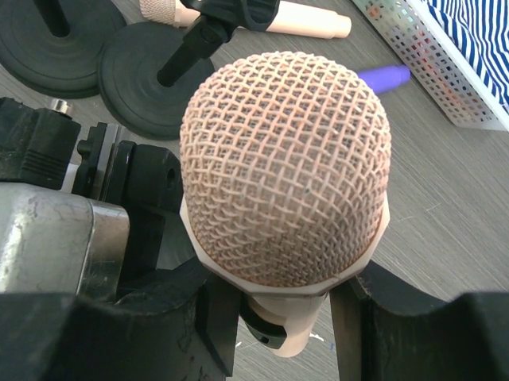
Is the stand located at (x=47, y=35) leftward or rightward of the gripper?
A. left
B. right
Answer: A.
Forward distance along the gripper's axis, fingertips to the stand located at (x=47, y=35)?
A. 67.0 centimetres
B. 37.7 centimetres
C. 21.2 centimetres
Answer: C.
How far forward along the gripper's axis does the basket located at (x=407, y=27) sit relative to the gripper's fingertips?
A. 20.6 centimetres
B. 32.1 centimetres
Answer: B.
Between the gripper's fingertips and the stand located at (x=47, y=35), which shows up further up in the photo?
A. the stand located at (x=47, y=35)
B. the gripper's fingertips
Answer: A.
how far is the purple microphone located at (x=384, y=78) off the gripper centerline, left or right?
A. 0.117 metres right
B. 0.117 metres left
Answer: A.
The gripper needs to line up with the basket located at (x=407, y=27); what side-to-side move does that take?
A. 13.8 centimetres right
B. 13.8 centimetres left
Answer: A.
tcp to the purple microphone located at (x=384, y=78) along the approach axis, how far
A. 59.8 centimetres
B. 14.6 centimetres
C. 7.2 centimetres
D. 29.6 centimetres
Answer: D.
